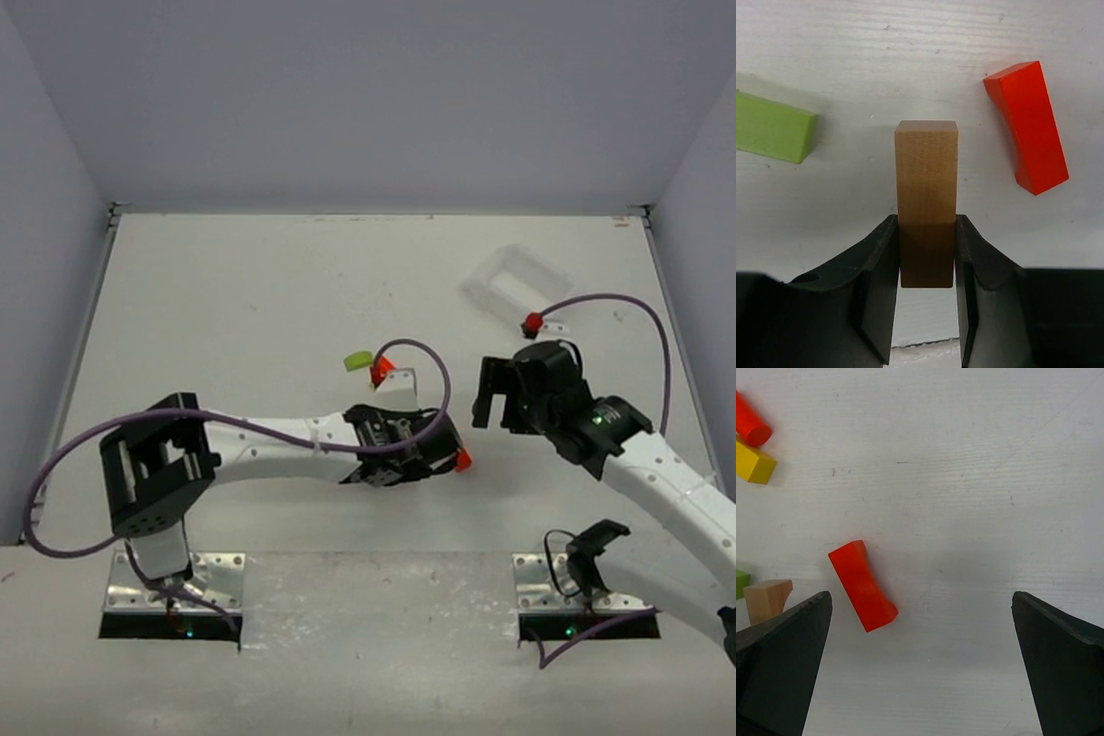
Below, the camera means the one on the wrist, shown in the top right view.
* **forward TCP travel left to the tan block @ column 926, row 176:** 0.7 cm
